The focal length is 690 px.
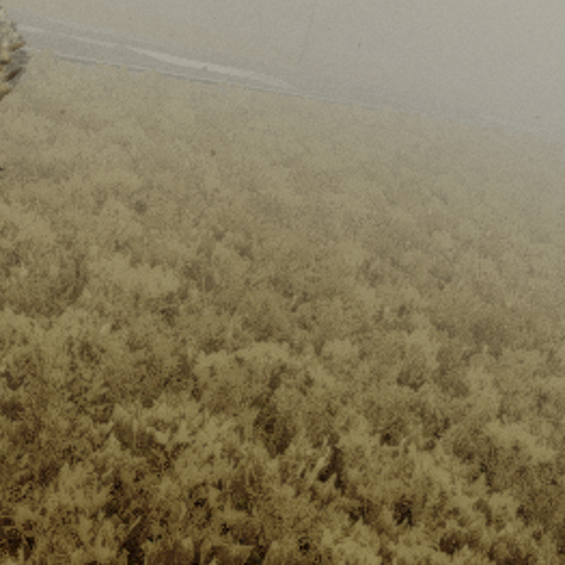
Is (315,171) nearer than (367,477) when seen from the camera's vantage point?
No

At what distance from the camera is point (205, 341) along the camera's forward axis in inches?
278

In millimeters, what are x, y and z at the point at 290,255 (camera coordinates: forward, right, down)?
(9047, 121, -391)

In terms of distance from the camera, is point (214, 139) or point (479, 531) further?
point (214, 139)

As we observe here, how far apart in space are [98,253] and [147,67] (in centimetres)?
1460

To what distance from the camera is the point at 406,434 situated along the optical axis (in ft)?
22.3

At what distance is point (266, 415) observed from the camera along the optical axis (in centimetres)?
662

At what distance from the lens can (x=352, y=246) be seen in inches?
407

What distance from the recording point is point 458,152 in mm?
23205

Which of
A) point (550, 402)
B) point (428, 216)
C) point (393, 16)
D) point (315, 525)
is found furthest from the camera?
point (393, 16)

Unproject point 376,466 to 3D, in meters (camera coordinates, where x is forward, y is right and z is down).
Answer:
(5.90, 0.80, 1.50)

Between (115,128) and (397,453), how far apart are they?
8.56 m

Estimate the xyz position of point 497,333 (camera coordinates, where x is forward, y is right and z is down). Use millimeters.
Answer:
(9205, 2893, 642)

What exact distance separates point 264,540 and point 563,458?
3083mm

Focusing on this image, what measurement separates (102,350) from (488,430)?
12.1 ft

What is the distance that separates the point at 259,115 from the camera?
18.3 m

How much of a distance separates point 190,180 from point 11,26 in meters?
4.70

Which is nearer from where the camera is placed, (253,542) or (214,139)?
(253,542)

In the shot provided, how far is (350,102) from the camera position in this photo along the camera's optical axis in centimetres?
2801

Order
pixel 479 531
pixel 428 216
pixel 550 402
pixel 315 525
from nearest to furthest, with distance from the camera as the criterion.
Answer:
pixel 315 525, pixel 479 531, pixel 550 402, pixel 428 216

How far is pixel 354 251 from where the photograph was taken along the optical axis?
408 inches

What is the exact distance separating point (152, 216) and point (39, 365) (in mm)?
4329
